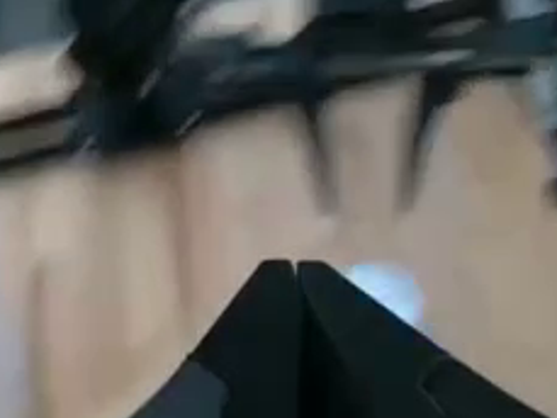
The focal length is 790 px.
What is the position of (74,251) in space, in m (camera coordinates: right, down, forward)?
(-0.188, 0.039, 0.716)

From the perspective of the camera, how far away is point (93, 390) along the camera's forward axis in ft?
2.059

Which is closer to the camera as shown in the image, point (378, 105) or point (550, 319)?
point (550, 319)

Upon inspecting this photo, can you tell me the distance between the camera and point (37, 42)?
225.4 centimetres

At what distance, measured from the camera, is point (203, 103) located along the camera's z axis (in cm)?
78.2

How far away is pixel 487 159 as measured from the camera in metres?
0.703

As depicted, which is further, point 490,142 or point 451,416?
point 490,142

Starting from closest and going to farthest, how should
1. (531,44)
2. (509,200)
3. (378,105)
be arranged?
(531,44)
(509,200)
(378,105)

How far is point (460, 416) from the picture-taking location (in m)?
0.066

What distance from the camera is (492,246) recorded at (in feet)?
2.128

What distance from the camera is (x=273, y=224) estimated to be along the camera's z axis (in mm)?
699

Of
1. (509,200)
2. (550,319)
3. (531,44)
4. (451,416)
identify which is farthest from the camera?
(509,200)

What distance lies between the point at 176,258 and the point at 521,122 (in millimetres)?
333

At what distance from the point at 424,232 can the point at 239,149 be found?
198mm

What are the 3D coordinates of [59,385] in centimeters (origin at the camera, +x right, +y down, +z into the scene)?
(-17.8, 14.2, 63.5)

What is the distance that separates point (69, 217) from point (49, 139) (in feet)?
0.336

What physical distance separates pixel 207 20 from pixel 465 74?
52.0 centimetres

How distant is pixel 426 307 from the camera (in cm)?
62.4

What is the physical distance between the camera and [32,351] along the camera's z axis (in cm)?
65.9

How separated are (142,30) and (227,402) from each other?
0.668 meters

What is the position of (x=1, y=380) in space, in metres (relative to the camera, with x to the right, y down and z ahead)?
(-0.230, 0.142, 0.645)

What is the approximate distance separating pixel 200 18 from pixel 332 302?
83.1 cm
